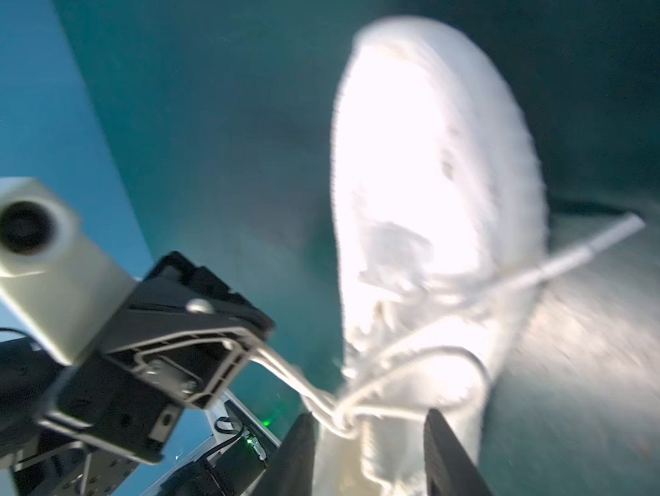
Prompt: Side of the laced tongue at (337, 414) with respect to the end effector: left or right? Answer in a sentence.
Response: With respect to the fingers, the laced tongue at (337, 414) is located on the left.

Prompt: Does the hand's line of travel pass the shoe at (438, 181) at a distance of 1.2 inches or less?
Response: No

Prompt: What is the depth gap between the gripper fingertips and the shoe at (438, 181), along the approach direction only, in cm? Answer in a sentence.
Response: Projected onto the approach axis, the distance from the fingertips to the shoe at (438, 181) comes to 5 centimetres.

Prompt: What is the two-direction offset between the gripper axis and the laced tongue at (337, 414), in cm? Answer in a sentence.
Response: Aligning the claw with the laced tongue at (337, 414) in the gripper's own frame takes 1 centimetre to the left and 4 centimetres down.

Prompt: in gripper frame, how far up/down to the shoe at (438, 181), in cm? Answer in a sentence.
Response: The up/down offset of the shoe at (438, 181) from the tool axis, in the gripper's own frame, is 6 centimetres up.

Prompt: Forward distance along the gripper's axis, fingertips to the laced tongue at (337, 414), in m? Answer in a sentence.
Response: Moving straight along its axis, the tool tip reaches the level of the laced tongue at (337, 414) after 0.03 metres.

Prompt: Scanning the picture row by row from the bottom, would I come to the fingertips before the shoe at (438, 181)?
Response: Yes.

